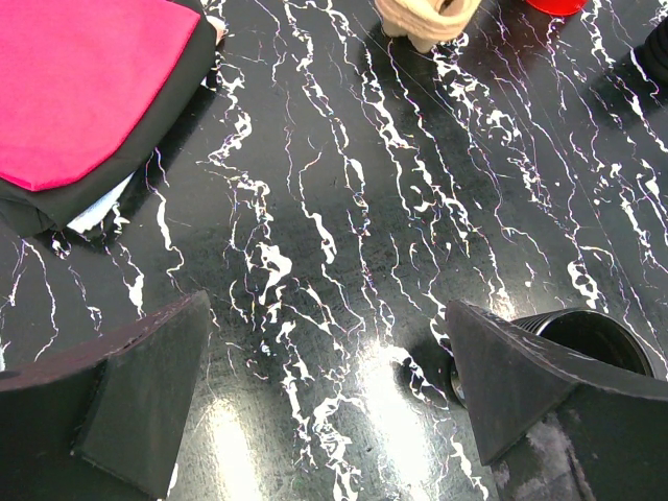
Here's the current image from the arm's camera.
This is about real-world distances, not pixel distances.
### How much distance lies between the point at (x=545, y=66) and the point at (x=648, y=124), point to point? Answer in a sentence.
The distance separating the point at (x=545, y=66) and the point at (x=648, y=124) is roughly 14.5 cm.

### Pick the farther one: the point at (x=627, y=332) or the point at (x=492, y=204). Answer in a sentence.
From the camera's viewpoint, the farther of the point at (x=627, y=332) and the point at (x=492, y=204) is the point at (x=492, y=204).

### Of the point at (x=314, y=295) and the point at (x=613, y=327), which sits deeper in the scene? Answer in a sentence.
Of the point at (x=314, y=295) and the point at (x=613, y=327), the camera is farther from the point at (x=314, y=295).

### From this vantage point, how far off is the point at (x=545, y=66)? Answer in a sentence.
In camera coordinates, the point at (x=545, y=66) has a depth of 49.8 cm.

